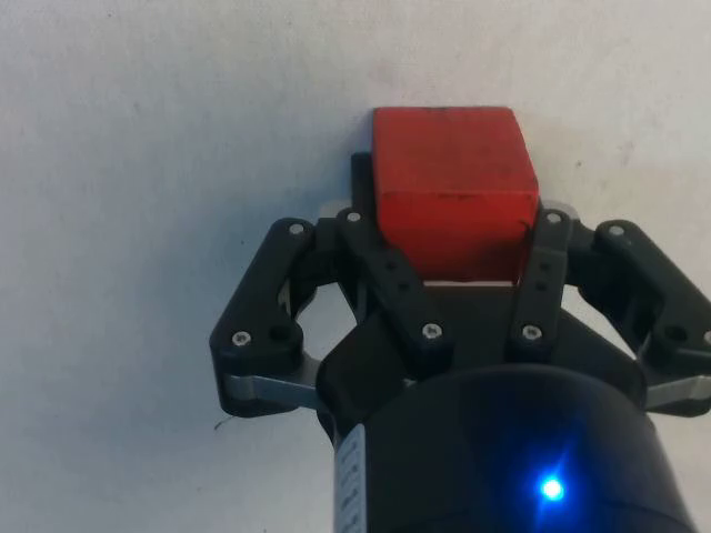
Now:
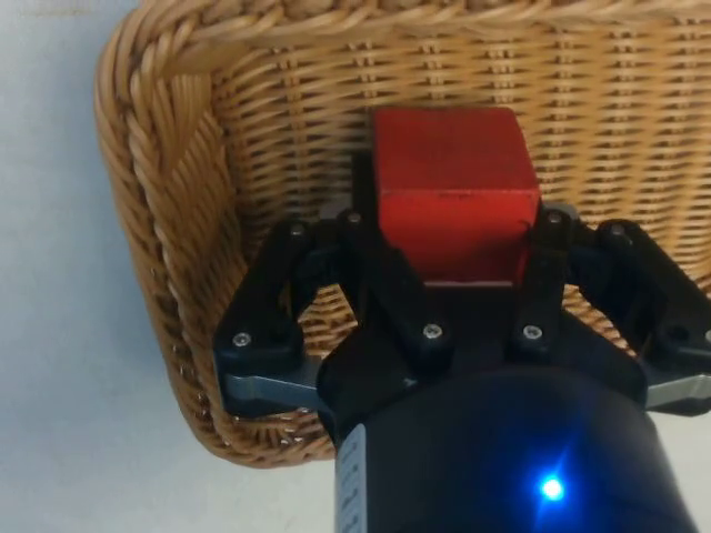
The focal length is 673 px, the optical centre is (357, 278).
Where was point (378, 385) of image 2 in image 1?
moved
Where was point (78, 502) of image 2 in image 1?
out of view
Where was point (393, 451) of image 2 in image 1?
on the gripper
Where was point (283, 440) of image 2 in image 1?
out of view
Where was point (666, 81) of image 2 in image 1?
out of view
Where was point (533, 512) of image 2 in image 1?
on the gripper
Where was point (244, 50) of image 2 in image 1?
out of view
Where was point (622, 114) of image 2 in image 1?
out of view
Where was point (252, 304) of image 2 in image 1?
moved
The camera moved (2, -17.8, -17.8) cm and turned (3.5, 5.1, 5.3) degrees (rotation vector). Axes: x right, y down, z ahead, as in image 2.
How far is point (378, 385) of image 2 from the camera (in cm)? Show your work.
In image 1: it moved, so can't triangulate
Depth by eye ≈ 13.4 cm
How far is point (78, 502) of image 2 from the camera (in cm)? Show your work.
In image 1: out of view, so can't triangulate
Depth by eye ≈ 38.3 cm
